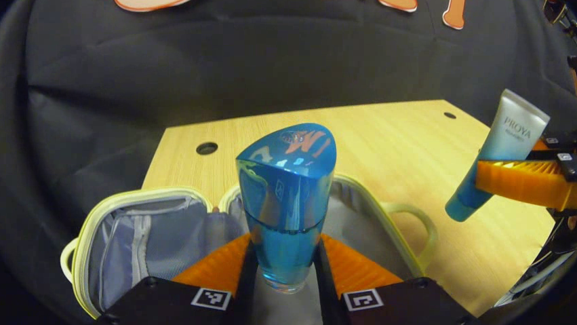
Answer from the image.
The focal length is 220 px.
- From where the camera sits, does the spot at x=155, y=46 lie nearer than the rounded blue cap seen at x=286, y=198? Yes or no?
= No
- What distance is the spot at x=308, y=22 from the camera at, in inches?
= 17.6
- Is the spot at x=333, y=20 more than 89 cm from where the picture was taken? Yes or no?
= No
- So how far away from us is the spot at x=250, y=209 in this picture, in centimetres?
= 9.2
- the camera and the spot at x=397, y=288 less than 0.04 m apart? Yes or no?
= No
